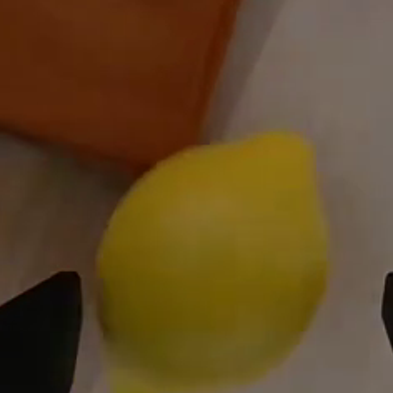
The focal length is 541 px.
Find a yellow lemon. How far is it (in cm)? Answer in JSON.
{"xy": [213, 267], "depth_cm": 8.5}
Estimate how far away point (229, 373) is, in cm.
9.1
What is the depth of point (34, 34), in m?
0.106
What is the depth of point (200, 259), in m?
0.085
